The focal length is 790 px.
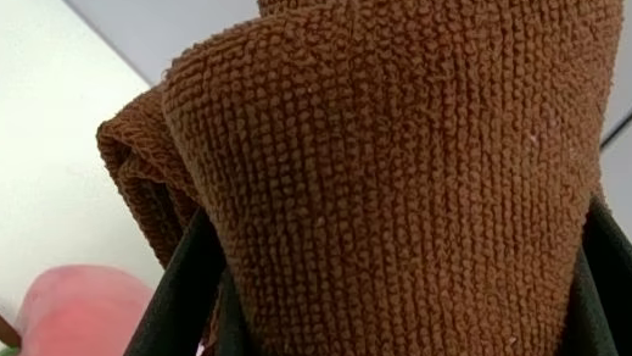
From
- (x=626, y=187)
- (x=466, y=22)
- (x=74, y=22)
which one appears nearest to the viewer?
(x=466, y=22)

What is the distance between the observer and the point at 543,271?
84mm

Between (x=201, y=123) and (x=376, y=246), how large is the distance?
0.022 m

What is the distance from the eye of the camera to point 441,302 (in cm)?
8.1

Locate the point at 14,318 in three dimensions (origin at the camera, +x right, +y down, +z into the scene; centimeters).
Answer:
(-19.0, 8.9, 49.3)

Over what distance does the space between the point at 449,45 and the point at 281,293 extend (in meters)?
0.030

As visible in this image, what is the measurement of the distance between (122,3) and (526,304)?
570 millimetres

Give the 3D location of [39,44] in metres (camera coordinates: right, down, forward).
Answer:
(-0.218, -0.104, 0.631)

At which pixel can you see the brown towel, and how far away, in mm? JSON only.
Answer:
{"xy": [390, 188], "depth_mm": 78}

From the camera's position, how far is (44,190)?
0.555 m

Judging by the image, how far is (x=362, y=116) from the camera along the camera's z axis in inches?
3.00

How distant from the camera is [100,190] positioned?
1.874 ft

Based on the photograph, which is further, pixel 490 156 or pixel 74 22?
pixel 74 22

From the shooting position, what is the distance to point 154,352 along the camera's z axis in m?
0.087

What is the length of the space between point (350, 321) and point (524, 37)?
0.110 feet

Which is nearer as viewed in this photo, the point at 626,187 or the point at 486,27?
the point at 486,27

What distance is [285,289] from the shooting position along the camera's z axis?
8.3 cm

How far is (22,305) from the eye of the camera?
1.491 feet
